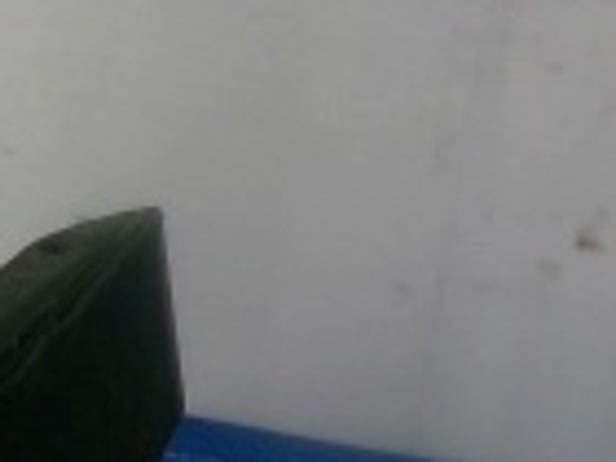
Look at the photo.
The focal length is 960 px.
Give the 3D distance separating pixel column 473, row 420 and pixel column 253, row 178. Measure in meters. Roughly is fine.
I'd say 0.10 m.
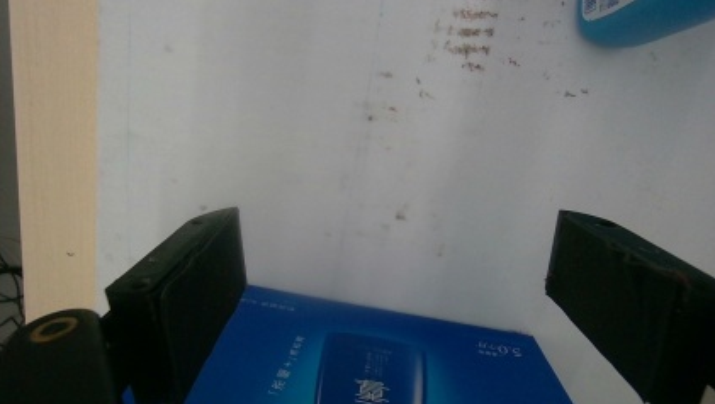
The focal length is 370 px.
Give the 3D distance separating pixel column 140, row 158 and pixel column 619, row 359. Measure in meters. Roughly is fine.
I'd say 0.32 m.
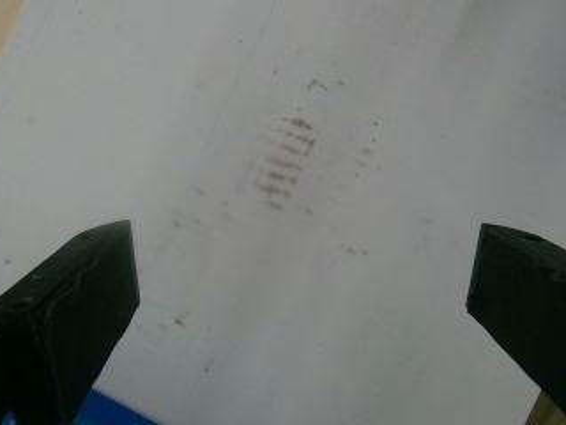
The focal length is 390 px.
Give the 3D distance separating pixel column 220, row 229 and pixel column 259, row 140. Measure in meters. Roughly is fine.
I'd say 0.08 m.
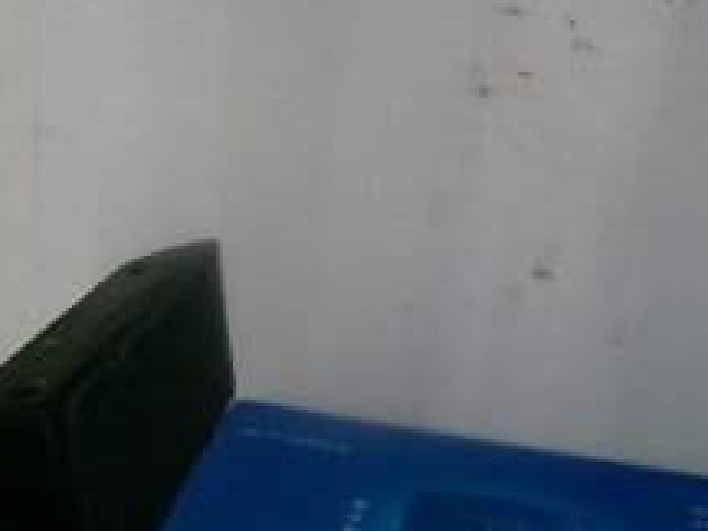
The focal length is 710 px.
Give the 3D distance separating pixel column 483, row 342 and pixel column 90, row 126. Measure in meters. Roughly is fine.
I'd say 0.19 m.
